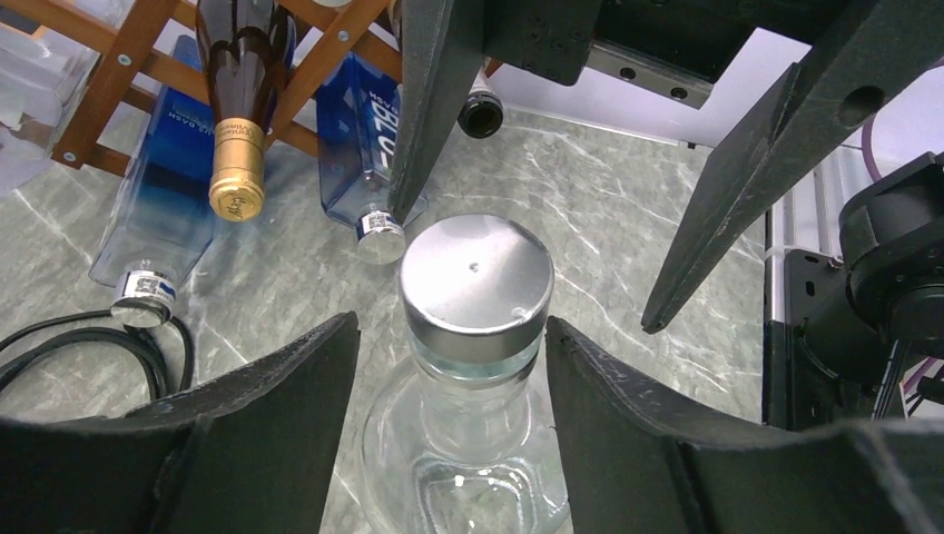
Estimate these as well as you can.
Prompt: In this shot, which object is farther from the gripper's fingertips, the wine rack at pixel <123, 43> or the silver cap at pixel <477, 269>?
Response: wine rack

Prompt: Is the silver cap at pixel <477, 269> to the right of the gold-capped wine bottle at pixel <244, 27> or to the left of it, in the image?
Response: right

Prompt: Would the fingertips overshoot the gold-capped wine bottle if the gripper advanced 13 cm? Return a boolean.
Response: false

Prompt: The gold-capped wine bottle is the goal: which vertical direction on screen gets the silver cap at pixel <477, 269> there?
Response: up

